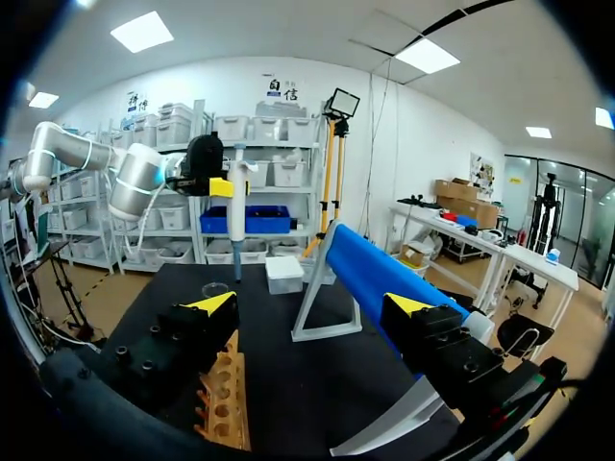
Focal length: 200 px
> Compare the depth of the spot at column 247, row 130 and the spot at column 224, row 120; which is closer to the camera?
The spot at column 224, row 120
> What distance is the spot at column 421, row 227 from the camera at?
Roughly 2.98 m
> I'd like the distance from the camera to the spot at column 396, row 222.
Roughly 2.78 m
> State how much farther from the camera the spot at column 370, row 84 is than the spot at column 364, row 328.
Roughly 1.80 m
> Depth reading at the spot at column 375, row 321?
Roughly 0.19 m
